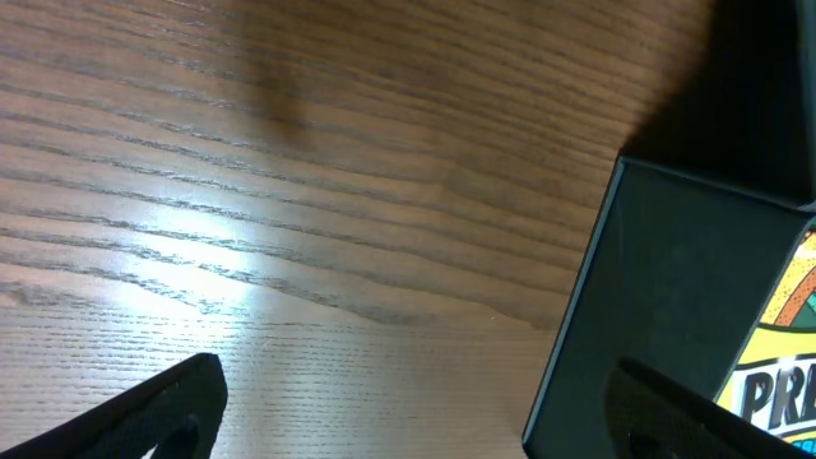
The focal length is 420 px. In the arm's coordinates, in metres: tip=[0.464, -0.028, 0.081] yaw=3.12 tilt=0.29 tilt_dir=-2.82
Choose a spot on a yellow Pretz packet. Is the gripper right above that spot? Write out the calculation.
Yellow Pretz packet: pixel (769, 390)
Going straight down, the gripper lands at: (352, 237)
Gap right in the image ≈ 0.139 m
Gap up in the image ≈ -0.042 m
Image right, in the arm's axes = (cos(yaw), sin(yaw)) = (cos(3.12), sin(3.12)) = (-1.000, 0.022)
Image up, in the arm's axes = (-sin(yaw), cos(yaw)) = (-0.022, -1.000)
Move = gap right * image right + gap up * image up = 0.139 * (-1.000, 0.022) + (-0.042) * (-0.022, -1.000) = (-0.138, 0.045) m
Target = tip + move = (0.464, -0.028) + (-0.138, 0.045) = (0.326, 0.017) m
Distance to move = sqrt((-0.138)^2 + 0.045^2) = 0.145 m
Lined up (within 0.02 m)? 0.145 >= 0.02, so no
